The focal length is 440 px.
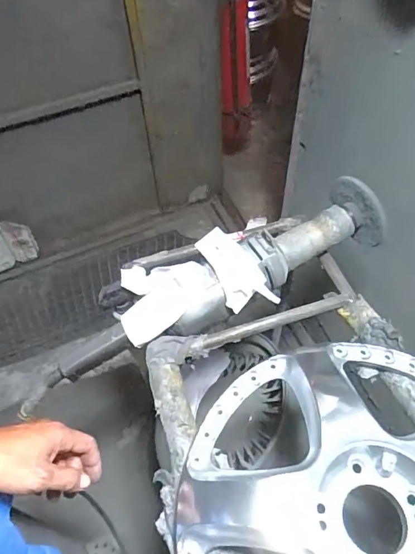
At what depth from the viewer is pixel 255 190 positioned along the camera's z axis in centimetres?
190.3

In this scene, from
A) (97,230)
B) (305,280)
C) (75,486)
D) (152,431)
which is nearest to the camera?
(75,486)

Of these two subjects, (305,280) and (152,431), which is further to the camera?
(152,431)

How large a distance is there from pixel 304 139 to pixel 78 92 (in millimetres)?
717

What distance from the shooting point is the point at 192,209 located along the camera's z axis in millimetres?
1723

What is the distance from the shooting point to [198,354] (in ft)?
2.128

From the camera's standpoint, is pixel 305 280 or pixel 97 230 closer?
pixel 305 280

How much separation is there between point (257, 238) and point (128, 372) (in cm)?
89.5

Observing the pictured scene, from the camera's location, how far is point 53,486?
0.452 m

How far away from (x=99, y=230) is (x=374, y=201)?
111.8 centimetres

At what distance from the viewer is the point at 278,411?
0.947m

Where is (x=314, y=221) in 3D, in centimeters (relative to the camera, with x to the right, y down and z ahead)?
(17.4, -9.0, 71.0)

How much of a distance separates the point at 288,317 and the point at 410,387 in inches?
7.54

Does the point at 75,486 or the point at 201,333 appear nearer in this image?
the point at 75,486

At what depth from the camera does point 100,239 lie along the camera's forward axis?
1614 mm

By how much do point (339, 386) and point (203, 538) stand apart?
271 millimetres

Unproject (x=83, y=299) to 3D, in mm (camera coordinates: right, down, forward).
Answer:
(-436, 78, 1552)

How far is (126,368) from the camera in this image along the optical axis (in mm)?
1413

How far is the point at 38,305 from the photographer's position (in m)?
1.504

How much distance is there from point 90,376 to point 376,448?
3.452ft

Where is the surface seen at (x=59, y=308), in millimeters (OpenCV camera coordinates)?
(-511, 109, 1521)

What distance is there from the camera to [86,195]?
1.550m

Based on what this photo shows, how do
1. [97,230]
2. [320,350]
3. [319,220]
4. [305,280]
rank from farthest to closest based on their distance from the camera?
1. [97,230]
2. [305,280]
3. [319,220]
4. [320,350]
